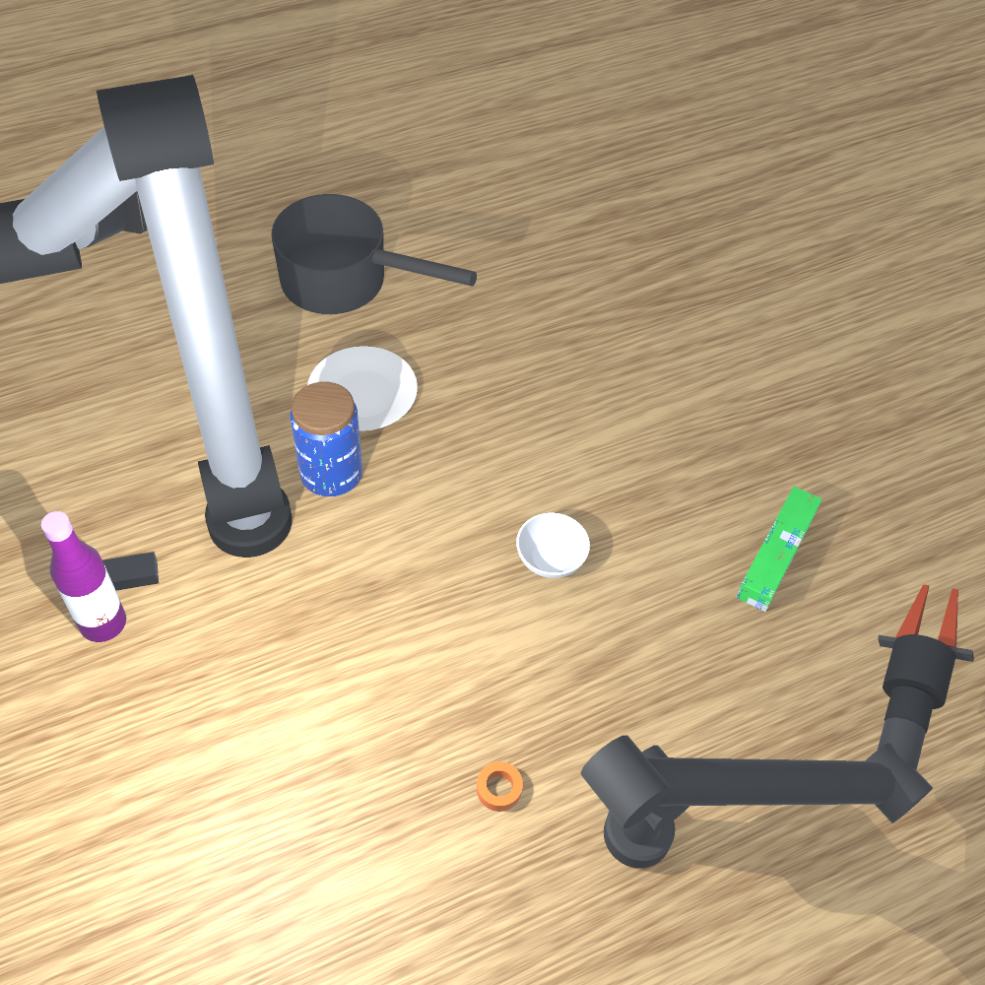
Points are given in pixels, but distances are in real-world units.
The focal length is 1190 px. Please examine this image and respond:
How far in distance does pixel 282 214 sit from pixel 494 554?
65.0 centimetres

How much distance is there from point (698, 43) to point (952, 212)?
23.66 inches

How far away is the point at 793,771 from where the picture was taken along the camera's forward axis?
4.080 feet

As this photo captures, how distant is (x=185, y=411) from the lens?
1726 millimetres

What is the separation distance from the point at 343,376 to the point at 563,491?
0.378 meters

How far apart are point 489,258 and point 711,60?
690mm

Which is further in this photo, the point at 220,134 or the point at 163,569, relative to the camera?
the point at 220,134

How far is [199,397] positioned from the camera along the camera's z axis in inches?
54.82

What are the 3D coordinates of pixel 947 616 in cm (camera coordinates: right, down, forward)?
(54.9, 14.9, 143.4)

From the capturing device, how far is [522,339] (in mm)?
1830

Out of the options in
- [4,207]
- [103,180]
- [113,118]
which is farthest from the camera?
[4,207]

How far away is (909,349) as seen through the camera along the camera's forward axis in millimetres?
1849

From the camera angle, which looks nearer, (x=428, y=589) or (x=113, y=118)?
(x=113, y=118)

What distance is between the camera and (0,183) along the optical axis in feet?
6.518

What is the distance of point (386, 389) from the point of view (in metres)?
1.758

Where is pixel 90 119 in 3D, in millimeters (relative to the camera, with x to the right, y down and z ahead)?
(-707, -655, 2089)

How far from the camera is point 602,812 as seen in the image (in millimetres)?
1407
